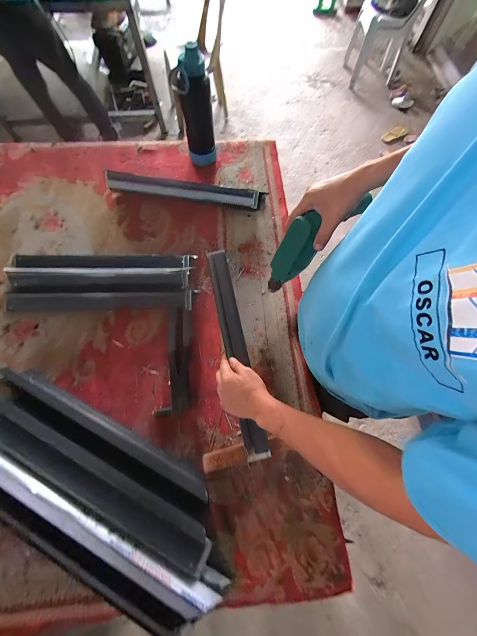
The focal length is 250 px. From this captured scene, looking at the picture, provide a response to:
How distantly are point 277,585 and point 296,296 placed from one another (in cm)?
58.3

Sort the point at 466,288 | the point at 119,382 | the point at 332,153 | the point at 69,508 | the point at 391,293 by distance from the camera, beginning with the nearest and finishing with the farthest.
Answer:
1. the point at 466,288
2. the point at 391,293
3. the point at 69,508
4. the point at 119,382
5. the point at 332,153

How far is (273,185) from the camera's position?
79.4 centimetres

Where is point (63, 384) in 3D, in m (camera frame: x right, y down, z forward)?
(-0.410, 0.151, 0.602)

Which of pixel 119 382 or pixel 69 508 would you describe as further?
pixel 119 382

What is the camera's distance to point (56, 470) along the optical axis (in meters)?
0.50

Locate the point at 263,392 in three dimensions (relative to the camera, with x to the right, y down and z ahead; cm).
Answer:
(4.7, 13.4, 46.8)

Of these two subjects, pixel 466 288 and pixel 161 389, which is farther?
pixel 161 389

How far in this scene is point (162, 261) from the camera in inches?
26.85

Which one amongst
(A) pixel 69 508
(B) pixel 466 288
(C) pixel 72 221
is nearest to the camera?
(B) pixel 466 288

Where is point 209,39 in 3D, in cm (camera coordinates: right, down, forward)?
(-20.3, -192.6, 158.6)

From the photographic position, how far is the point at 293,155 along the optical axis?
6.208 feet

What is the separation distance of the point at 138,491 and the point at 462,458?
0.53 meters

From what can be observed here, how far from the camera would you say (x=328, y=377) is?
434mm

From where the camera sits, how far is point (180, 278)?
65.5cm

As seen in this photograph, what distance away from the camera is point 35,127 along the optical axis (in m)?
1.83

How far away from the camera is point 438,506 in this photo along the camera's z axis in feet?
0.74

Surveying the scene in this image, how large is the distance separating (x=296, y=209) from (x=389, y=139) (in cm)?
230.7

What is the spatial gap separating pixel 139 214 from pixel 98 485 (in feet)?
2.25

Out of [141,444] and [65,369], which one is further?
[65,369]

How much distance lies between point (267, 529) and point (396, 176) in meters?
0.63

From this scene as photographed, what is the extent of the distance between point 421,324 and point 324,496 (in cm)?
49.8

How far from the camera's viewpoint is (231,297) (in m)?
0.67
